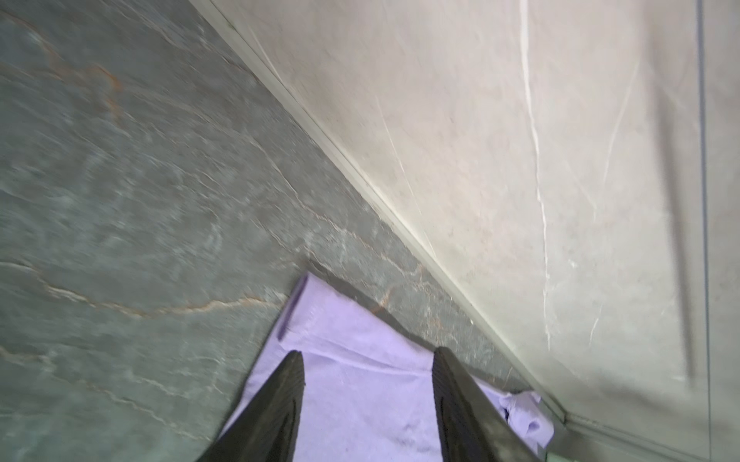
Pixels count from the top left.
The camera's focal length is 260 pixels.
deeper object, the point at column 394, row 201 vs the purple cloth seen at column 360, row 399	the point at column 394, row 201
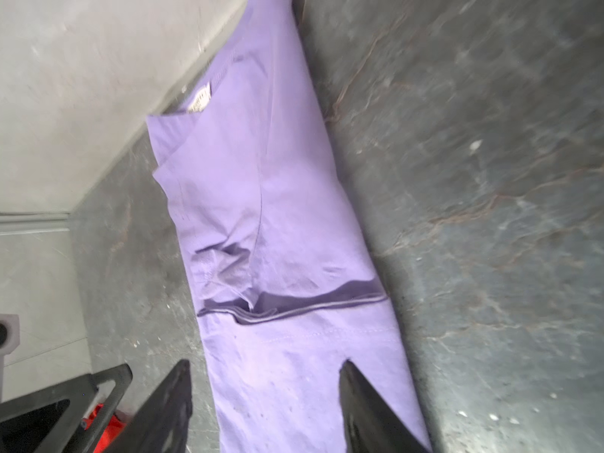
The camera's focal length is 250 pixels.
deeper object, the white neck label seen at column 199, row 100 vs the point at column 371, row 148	the white neck label seen at column 199, row 100
